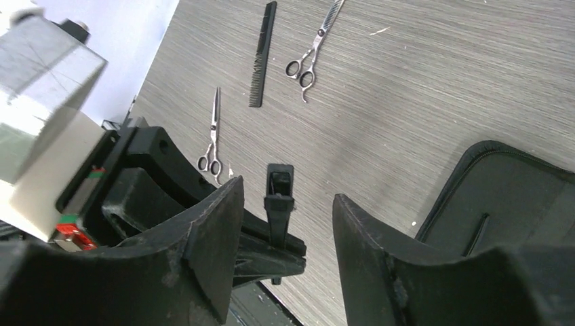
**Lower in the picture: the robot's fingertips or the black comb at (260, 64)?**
the robot's fingertips

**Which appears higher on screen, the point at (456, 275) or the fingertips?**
the fingertips

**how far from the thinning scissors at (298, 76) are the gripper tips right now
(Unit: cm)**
30.9cm

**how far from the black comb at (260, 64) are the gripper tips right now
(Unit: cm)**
35.9cm

